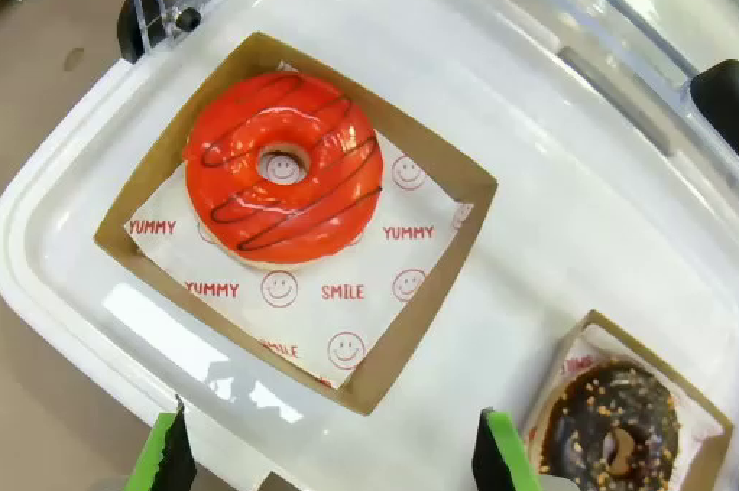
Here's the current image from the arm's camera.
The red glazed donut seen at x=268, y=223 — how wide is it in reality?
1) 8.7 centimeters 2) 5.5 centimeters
1) 8.7 centimeters
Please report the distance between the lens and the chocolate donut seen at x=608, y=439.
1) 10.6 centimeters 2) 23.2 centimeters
2) 23.2 centimeters
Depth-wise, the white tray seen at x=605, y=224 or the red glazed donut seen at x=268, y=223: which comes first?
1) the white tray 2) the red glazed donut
2) the red glazed donut
